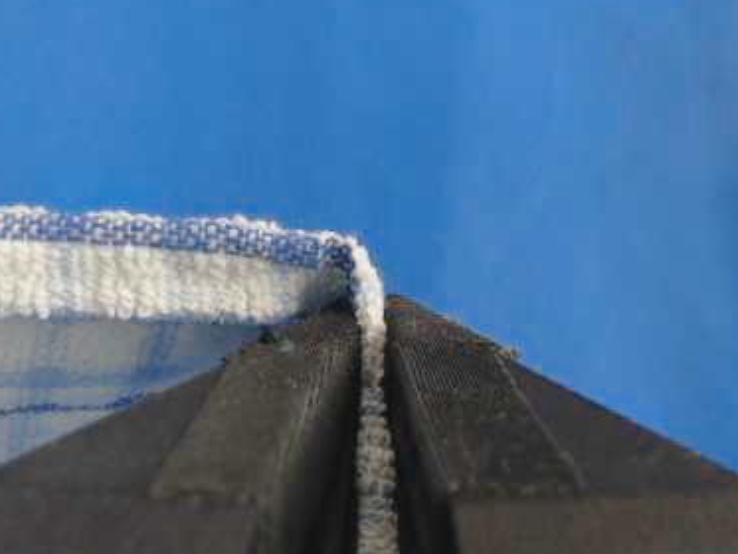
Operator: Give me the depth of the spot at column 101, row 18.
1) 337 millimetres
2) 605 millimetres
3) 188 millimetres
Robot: 1
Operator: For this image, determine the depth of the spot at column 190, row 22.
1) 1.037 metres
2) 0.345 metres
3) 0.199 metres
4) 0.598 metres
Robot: 2
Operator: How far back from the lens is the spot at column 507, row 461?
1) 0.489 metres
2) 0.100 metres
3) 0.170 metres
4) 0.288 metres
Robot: 2
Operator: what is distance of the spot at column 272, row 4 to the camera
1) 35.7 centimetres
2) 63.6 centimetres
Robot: 1
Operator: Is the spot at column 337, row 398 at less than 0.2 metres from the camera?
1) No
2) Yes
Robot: 2
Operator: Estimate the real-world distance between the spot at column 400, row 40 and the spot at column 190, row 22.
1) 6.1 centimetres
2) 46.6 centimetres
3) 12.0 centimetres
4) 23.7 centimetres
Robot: 1
